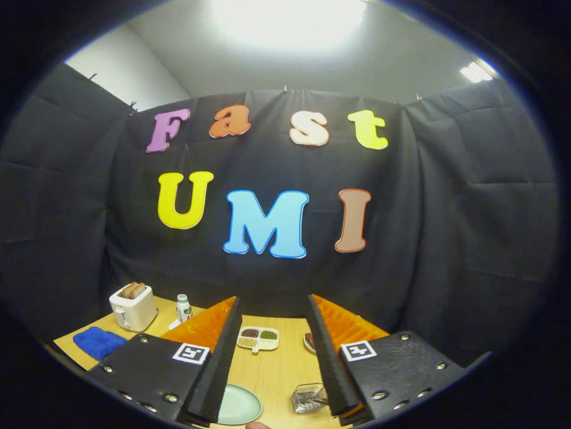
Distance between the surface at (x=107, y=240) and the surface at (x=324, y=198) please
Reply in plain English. Best guess: 140.9 cm.
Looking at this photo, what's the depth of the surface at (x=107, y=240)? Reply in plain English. I'd say 91.9 cm.
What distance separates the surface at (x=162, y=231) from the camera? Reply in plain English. I'd estimate 86.9 cm.
